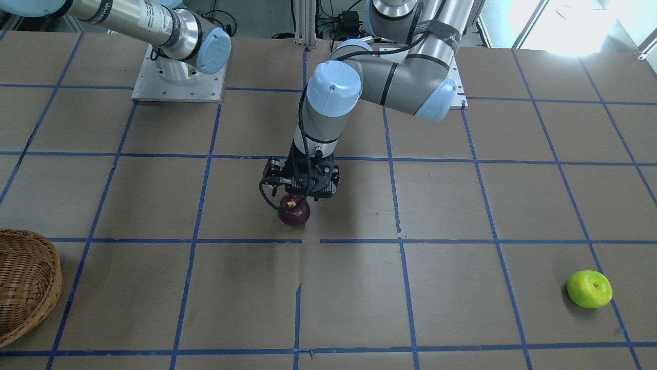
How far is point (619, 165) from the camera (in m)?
1.006
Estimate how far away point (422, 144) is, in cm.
101.4
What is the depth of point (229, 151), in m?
0.975
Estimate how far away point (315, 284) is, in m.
0.803
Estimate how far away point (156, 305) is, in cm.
76.6
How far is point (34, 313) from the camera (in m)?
0.690
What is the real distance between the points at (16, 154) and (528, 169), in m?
1.370
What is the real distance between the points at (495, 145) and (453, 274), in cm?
42.0
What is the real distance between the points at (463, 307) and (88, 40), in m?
1.356
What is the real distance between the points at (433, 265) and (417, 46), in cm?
49.4
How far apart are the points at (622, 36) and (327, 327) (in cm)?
289.6
